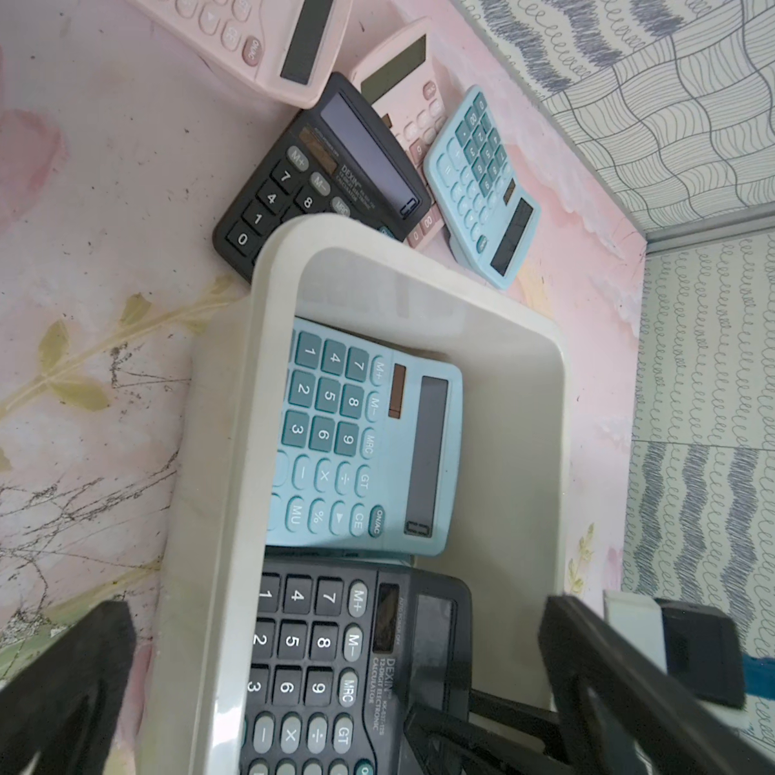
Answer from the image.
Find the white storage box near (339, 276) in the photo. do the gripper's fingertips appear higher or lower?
Lower.
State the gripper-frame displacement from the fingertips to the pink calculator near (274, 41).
41 mm to the left, 143 mm up, 286 mm forward.
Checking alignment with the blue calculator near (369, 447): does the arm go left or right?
Right.
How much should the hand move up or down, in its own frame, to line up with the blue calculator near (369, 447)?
70 mm down.
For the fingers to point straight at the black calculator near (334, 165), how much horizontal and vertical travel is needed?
2 mm to the left, 74 mm up.
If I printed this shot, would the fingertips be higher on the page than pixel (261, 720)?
Yes.
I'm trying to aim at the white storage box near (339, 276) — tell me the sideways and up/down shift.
1 mm to the right, 39 mm up.
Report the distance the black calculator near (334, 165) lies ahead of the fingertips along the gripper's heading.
283 mm.
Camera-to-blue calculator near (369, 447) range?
269 mm.
